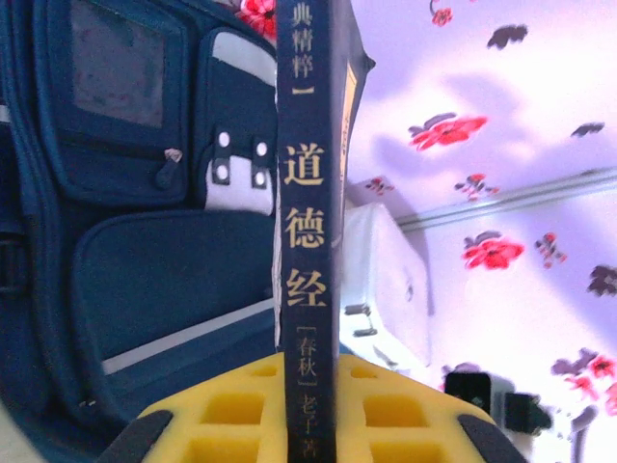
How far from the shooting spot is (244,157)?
407mm

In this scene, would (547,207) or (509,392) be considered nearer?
(509,392)

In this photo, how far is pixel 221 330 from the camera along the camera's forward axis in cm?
33.1

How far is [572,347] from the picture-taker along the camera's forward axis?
0.67m

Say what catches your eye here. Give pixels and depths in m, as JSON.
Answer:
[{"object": "white case", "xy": [386, 288], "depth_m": 0.566}, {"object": "backpack", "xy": [145, 279], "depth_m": 0.280}]

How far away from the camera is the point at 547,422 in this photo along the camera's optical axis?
234mm

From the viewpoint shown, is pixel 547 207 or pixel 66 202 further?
pixel 547 207

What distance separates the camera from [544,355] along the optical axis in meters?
0.69

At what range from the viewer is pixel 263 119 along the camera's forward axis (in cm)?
43.3

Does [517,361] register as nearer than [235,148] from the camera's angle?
No

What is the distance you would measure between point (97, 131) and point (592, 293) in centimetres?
79.8

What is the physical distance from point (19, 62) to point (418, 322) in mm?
616

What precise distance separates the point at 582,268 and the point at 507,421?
604 mm

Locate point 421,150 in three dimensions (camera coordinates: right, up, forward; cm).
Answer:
(19.5, 13.8, 65.0)

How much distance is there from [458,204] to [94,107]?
2.430 feet

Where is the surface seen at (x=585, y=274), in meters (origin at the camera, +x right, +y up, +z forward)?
(0.510, -0.079, 0.690)

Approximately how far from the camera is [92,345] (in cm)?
24.0

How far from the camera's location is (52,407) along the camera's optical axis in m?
0.23
